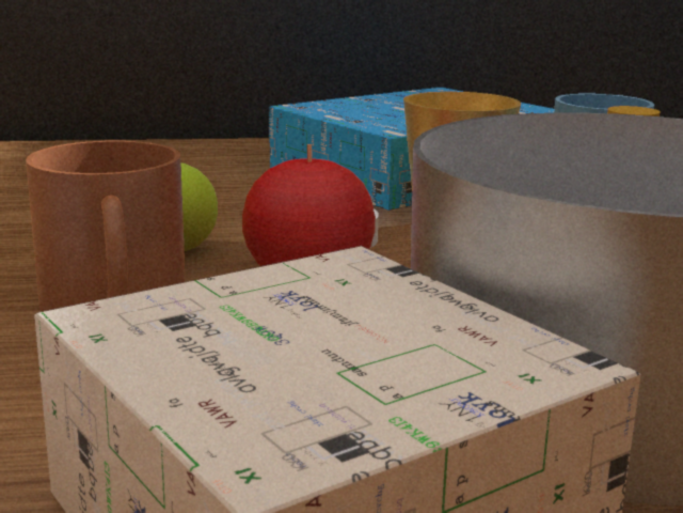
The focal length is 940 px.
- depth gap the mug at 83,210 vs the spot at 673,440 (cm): 13.8
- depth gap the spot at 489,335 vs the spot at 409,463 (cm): 7.7
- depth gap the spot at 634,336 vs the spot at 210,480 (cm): 10.3
